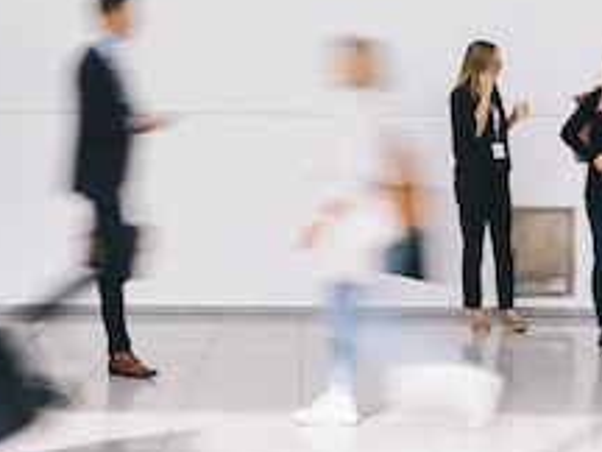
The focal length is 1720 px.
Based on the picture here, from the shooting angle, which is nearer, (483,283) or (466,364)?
(466,364)

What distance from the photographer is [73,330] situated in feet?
32.5

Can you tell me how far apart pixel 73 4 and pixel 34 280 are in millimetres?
1734

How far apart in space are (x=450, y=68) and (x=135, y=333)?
258cm

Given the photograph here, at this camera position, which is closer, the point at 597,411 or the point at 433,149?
the point at 597,411

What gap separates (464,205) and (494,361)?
1.49 metres

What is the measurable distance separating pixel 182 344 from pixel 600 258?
230cm

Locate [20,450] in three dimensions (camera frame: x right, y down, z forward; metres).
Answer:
(-1.03, 0.82, 6.29)

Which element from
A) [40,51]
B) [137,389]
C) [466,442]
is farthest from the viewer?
[40,51]

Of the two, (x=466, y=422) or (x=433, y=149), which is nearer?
(x=466, y=422)

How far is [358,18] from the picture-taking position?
10.7m

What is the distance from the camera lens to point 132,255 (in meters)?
7.87

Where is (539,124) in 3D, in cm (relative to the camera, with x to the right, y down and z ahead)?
(147, -63, 1070)

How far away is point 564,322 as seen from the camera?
1061 cm

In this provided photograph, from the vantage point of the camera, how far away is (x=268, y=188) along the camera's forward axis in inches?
422

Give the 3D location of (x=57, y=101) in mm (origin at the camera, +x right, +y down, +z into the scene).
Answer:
(-1508, -767, 10618)

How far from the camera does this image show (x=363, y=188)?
6.63m

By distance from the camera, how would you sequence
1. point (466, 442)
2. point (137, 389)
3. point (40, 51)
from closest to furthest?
point (466, 442) → point (137, 389) → point (40, 51)

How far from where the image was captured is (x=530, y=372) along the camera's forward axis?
8520 millimetres

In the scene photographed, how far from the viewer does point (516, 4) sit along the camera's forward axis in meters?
10.6

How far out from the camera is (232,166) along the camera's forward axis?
10705 mm

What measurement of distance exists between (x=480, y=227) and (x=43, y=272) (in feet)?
9.01

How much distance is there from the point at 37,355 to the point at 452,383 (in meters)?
2.41
